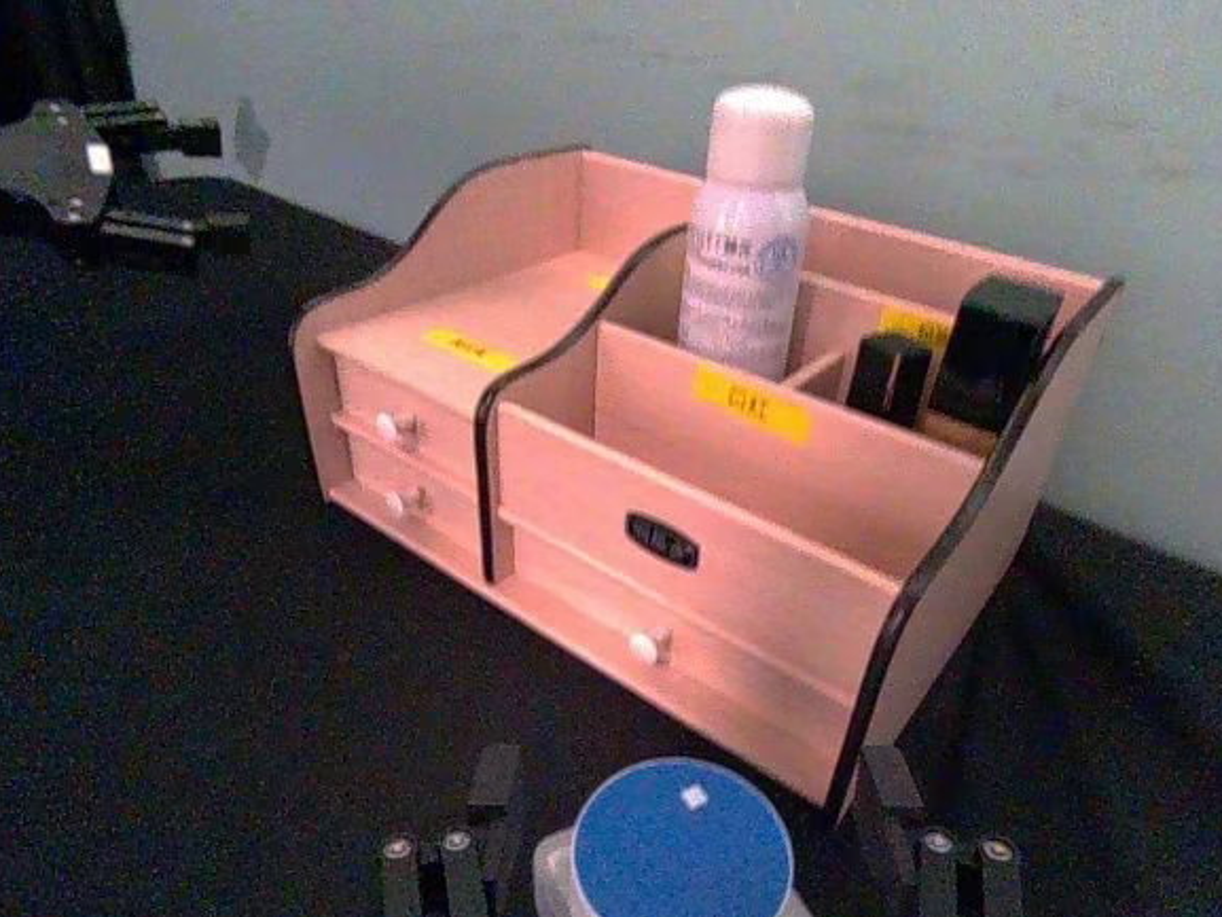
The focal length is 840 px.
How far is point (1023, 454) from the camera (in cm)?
27.7
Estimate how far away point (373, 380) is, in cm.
35.3
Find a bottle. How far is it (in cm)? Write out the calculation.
Location: (748, 227)
Endpoints: (727, 363), (772, 85)
Apparent size = √((772 − 727)² + (363 − 85)²) = 282 px
Real size ≈ 9.7 cm
Distance from the camera = focal length × real size / apparent size = 840 × 9.7 / 282 = 28.9 cm
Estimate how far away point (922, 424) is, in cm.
29.1
